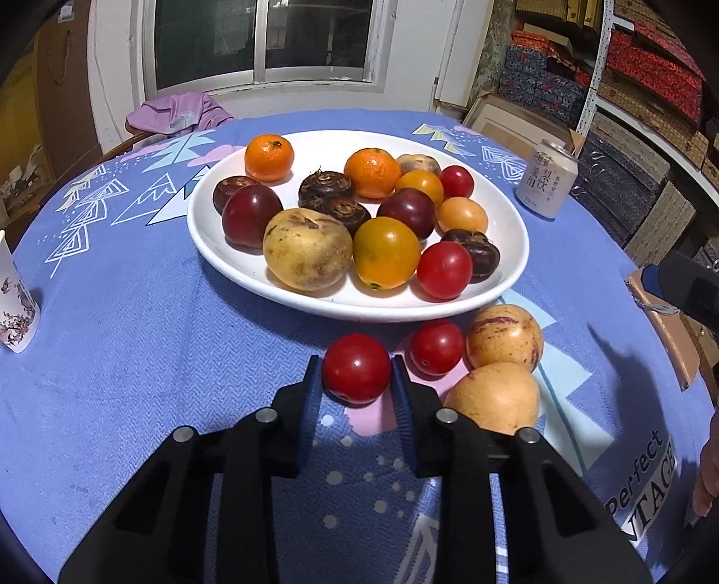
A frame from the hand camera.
Compared with the plate at pixel (509,228), which side is the red tomato at pixel (357,367) on in the image, left or right?
[a] left
[b] right
a
vertically in the picture, does the red tomato at pixel (357,367) go down or up to reach the plate at pixel (509,228)?
[a] down
[b] up
b
Is the red tomato at pixel (357,367) closer to the camera than the plate at pixel (509,228)? Pick closer if so, farther if not.
[a] closer
[b] farther
a
Quick check: is the red tomato at pixel (357,367) more than 4.2 cm wide?
[a] No
[b] Yes
a
